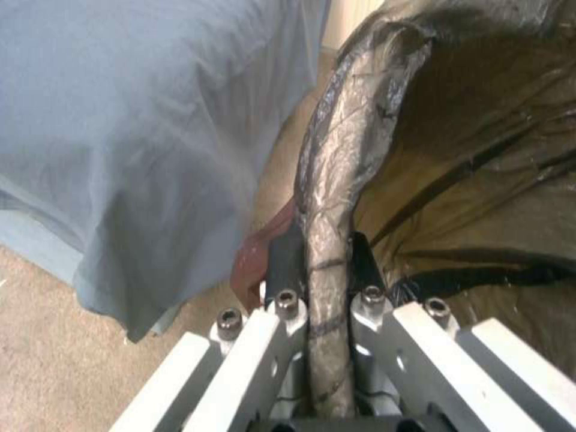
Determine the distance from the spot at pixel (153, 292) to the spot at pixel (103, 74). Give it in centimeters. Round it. 15 centimeters or so.
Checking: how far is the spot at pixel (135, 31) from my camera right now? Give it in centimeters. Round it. About 22 centimeters.
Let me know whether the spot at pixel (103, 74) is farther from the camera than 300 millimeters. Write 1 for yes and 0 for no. 0
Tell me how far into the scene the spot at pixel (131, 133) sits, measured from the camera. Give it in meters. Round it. I'd estimate 0.21 meters.
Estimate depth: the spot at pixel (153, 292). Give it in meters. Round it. It's roughly 0.28 meters from the lens.
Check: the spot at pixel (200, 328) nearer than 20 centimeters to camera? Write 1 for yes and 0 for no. 0
